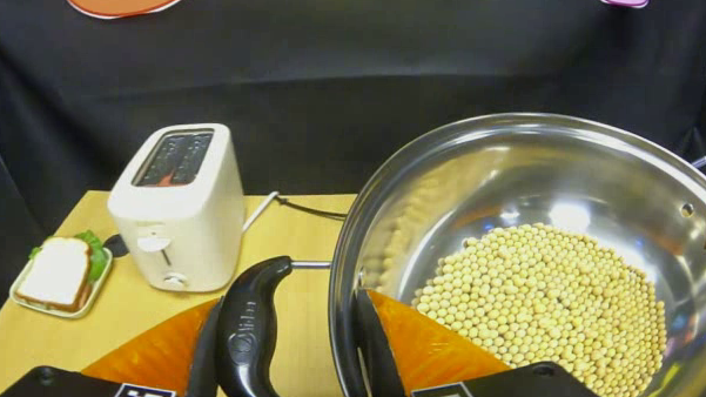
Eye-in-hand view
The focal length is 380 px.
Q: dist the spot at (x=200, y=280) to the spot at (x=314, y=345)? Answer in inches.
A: approx 6.2 in
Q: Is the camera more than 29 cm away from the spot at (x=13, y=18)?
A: Yes.
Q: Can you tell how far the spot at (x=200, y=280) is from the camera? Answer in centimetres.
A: 41.2 cm from the camera.
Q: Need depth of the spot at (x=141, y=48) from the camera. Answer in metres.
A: Somewhere near 0.496 m.
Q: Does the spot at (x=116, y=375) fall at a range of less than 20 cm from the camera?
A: Yes.
